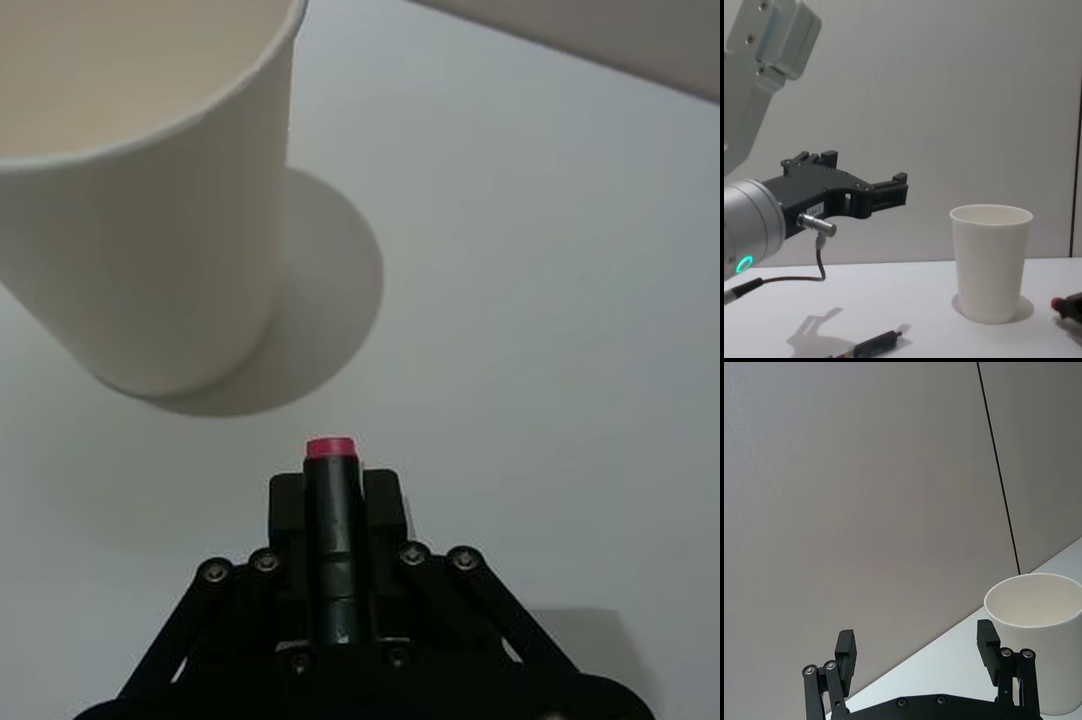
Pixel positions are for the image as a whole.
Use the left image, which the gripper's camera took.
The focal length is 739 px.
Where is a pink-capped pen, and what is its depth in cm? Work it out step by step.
Position in the image: (328, 543)
Edge pixels: (309, 542), (365, 540)
Size in the image = √((365 - 309)² + (542 - 540)²) = 56 px
Physical size ≈ 1.1 cm
Distance = focal length · physical size / size in the image = 739 · 1.1 / 56 = 14.5 cm
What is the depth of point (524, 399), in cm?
21.0
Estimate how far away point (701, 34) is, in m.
0.250
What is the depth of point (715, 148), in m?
0.252
